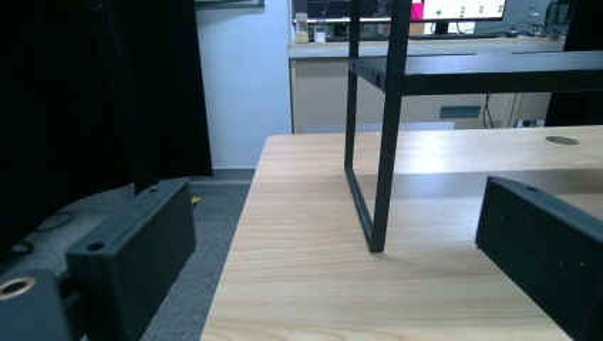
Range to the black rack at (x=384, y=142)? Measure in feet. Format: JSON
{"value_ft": 0.8}
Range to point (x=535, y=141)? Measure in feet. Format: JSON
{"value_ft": 2.0}
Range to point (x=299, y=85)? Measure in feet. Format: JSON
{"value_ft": 5.3}
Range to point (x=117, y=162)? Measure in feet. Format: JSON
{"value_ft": 5.1}
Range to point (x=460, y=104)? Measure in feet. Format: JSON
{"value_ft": 5.5}
